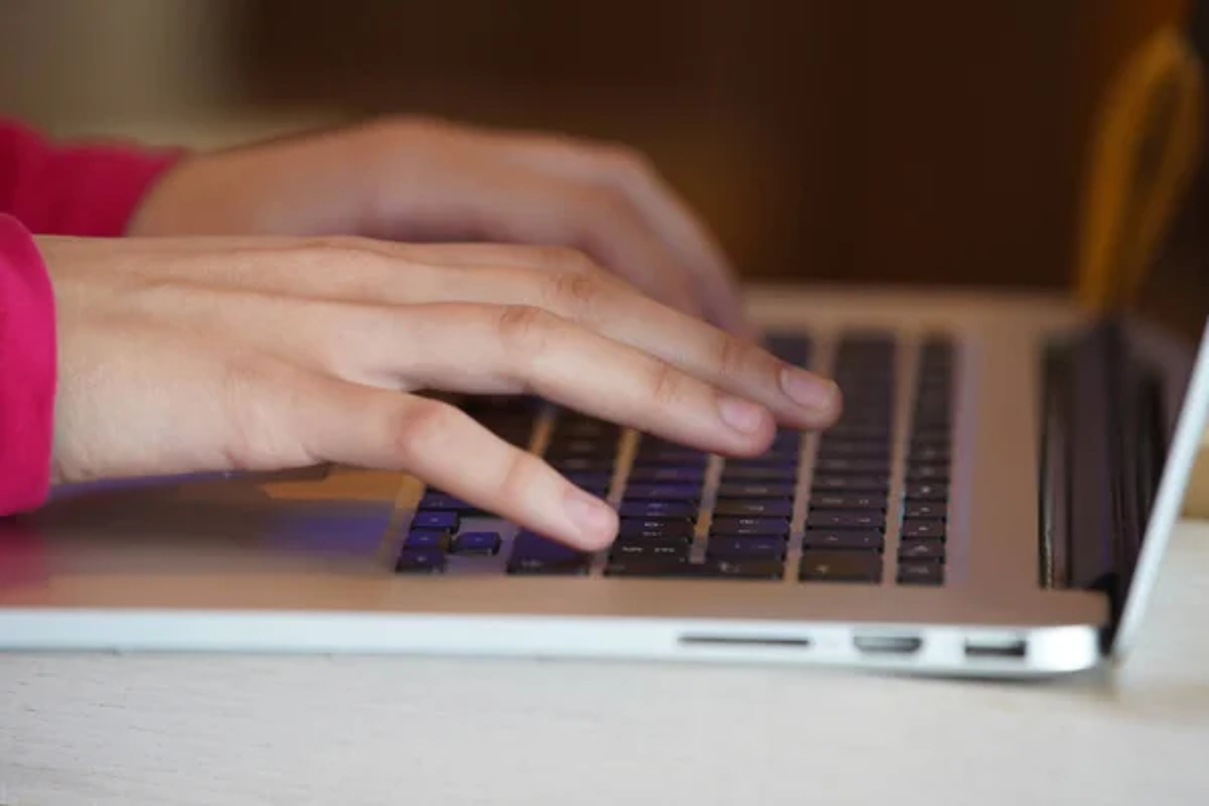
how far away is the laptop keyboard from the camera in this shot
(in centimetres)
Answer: Somewhere near 59.5 cm.
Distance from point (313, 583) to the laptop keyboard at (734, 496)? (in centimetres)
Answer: Roughly 9.3 cm.
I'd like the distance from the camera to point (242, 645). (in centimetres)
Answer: Looks like 54.4 cm.
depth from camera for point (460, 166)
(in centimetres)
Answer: Depth: 71.7 cm.
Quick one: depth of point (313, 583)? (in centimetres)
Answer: Close to 55.4 cm.
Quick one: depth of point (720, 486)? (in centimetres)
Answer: It's about 60.2 cm away.
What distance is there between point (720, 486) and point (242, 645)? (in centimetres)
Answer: They're about 11.3 cm apart.
